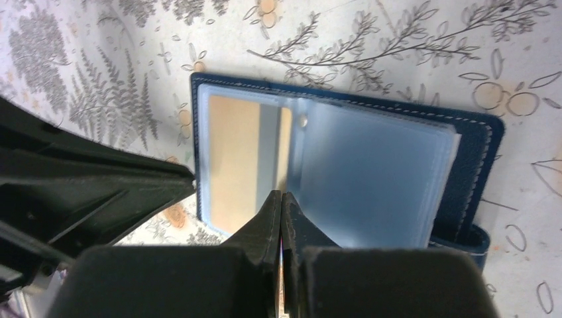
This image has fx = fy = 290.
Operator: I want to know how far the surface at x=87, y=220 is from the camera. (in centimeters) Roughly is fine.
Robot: 16 centimeters
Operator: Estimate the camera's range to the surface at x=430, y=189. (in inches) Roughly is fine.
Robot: 4 inches
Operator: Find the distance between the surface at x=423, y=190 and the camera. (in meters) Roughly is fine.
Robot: 0.11 meters
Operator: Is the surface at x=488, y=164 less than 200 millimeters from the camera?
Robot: Yep
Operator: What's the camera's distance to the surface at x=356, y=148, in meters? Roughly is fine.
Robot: 0.12 meters
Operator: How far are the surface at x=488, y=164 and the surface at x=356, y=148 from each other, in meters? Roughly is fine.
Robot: 0.05 meters
